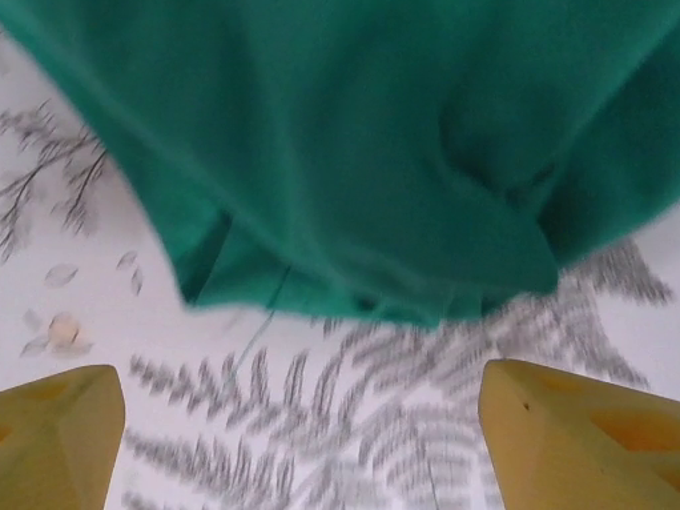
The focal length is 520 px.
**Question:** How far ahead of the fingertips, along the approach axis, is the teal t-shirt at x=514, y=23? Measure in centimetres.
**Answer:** 2 cm

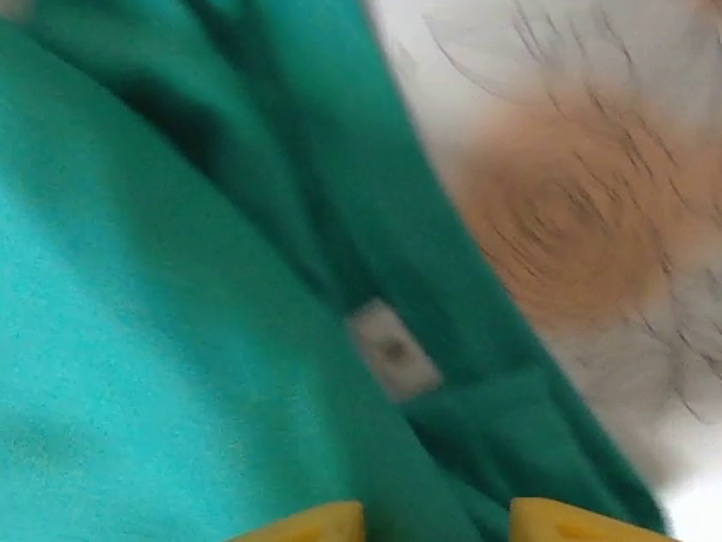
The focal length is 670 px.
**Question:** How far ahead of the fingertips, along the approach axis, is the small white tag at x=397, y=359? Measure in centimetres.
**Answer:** 5 cm

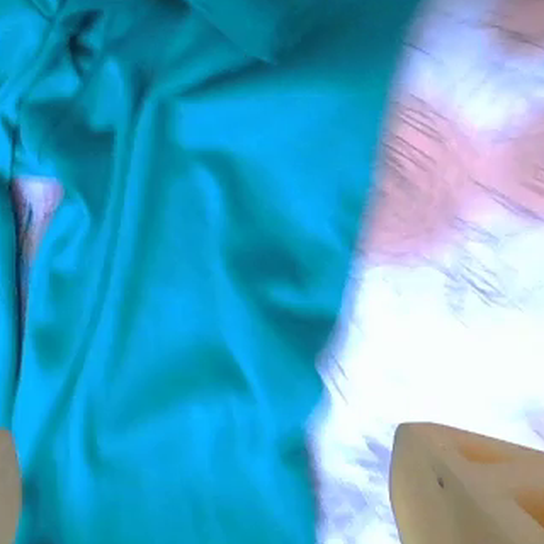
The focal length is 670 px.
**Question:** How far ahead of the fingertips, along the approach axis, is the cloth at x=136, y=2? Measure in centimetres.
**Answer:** 13 cm

